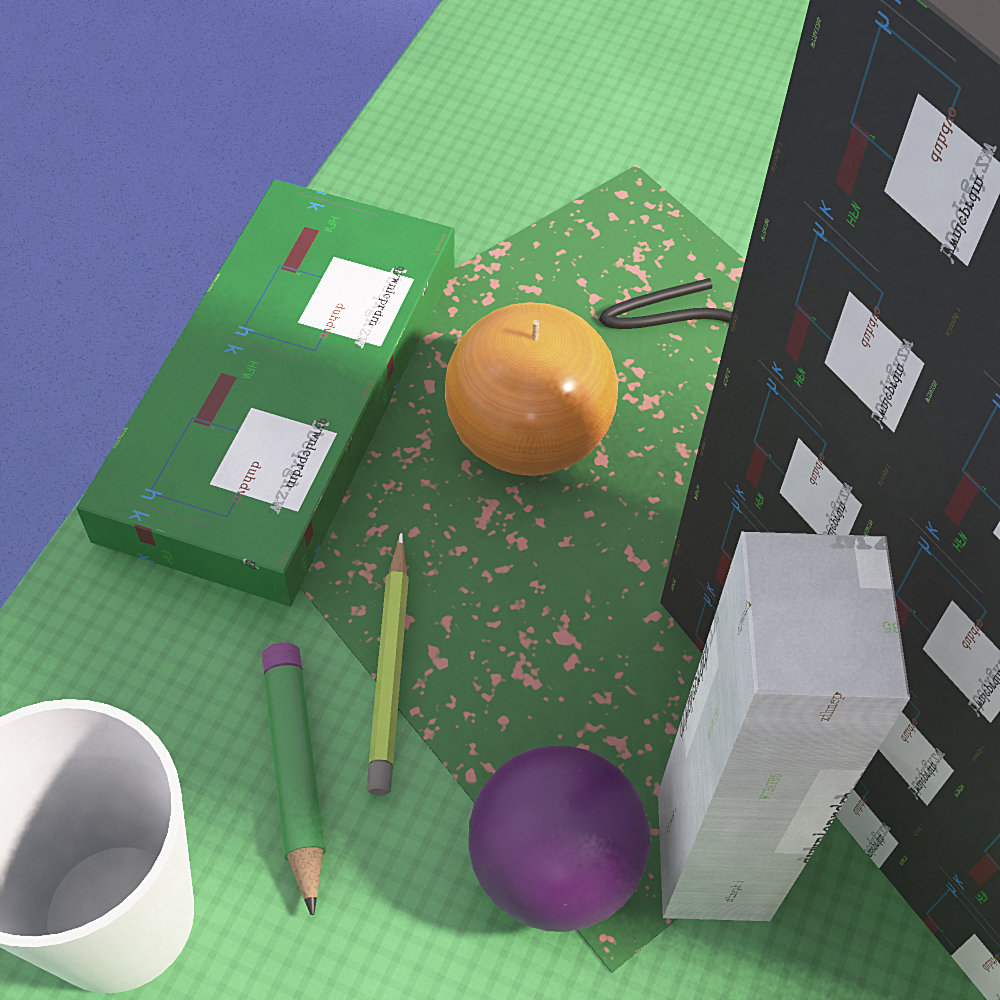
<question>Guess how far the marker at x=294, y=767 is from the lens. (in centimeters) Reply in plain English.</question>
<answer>Seen from the camera, the marker at x=294, y=767 lies at a depth of 53.3 centimetres.</answer>
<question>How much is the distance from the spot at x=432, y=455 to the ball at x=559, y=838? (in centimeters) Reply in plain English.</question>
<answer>The direct distance between the spot at x=432, y=455 and the ball at x=559, y=838 works out to 21.0 centimetres.</answer>
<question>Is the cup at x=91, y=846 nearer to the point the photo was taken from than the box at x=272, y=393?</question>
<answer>Yes</answer>
